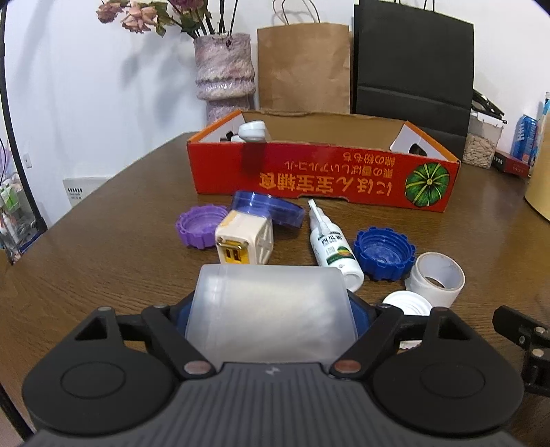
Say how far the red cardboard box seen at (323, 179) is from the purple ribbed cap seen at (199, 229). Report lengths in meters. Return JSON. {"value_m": 0.143}
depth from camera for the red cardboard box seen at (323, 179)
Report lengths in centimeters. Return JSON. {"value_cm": 27.6}
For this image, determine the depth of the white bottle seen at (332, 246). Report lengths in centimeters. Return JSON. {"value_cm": 18.5}
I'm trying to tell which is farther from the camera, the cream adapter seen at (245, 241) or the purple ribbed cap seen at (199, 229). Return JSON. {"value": "purple ribbed cap"}
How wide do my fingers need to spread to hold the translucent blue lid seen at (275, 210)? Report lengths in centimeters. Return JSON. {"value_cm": 1.8}
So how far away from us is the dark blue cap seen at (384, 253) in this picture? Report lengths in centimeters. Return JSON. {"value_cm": 20.2}
